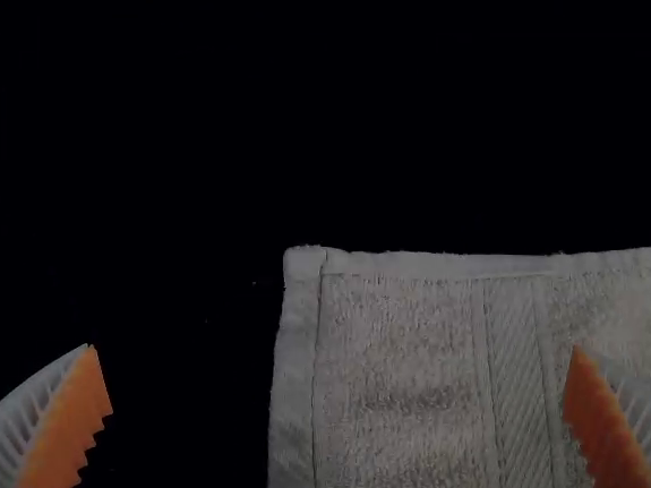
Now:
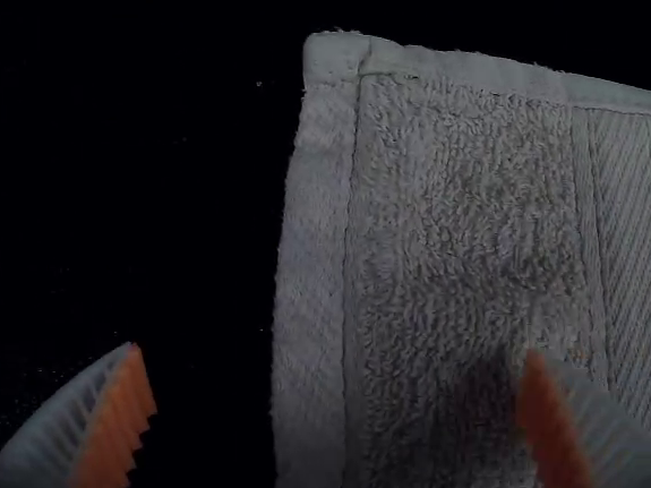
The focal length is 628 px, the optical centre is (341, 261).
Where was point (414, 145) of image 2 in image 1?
[356, 320]
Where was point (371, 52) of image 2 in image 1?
[327, 260]
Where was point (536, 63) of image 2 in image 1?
[445, 253]
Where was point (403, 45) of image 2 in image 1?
[349, 252]
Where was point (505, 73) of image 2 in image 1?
[421, 262]
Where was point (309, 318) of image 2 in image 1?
[292, 432]
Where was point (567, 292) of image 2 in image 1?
[464, 407]
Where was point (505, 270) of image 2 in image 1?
[420, 396]
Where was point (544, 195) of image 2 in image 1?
[448, 345]
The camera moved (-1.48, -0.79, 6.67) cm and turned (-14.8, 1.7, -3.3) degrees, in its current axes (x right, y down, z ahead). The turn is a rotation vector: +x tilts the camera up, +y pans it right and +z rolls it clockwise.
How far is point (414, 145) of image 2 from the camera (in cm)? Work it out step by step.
Same point in image 1: (356, 320)
Lens distortion: small
Corrected for the turn = (356, 320) rotated by (14.8, -1.7, 3.3) degrees = (339, 157)
Shift in x = 339 - 414 = -75 px
Pixels from centre = 339 - 341 = -2 px
Depth = (focal length * move right - pixels from centre * move ahead) / shift = (628 * (-1.48) - (-2) * 6.67) / (-75) = (-929.44 - (-13.34)) / (-75) = -916.1 / (-75) = 12.2 cm
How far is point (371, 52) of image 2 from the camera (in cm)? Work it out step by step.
Same point in image 1: (327, 260)
Lens distortion: too large to triangulate
Estimated depth ≈ 12.5 cm
